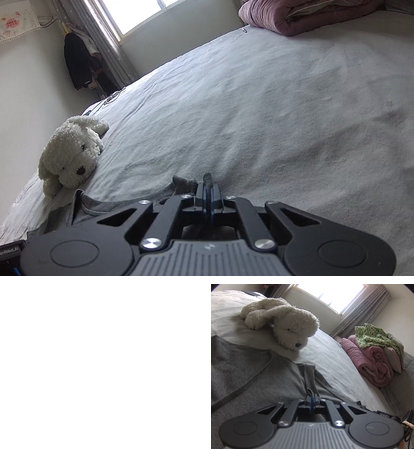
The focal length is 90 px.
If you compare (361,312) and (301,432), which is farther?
(361,312)

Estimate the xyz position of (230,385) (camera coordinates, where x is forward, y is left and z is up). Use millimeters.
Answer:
(82, 96, -14)

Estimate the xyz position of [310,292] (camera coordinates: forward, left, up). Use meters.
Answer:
(1.658, 0.010, 1.921)

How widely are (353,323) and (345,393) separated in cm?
211.5

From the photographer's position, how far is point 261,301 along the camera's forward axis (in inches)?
9.41

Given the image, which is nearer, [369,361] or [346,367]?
[346,367]

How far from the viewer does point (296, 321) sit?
20.5 centimetres

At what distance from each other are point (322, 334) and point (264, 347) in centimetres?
76.5

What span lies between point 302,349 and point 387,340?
0.839 m

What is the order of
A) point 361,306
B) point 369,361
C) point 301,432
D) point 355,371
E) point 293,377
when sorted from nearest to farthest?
point 301,432, point 293,377, point 355,371, point 369,361, point 361,306

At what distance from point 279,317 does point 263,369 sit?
0.465 feet

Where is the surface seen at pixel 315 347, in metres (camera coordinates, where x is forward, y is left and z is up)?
(0.403, -0.019, 0.114)

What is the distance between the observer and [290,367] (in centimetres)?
18.8

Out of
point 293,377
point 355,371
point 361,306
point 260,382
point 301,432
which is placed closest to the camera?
point 301,432

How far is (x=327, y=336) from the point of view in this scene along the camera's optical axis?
3.153 ft

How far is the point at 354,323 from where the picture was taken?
1.788 m

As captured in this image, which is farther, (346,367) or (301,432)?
(346,367)

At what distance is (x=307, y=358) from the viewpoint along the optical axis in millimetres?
277

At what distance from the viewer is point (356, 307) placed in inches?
60.70

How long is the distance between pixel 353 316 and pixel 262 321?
2.148 metres

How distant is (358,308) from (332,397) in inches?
88.67

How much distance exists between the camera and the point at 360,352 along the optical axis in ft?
2.489

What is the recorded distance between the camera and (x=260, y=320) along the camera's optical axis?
193 millimetres
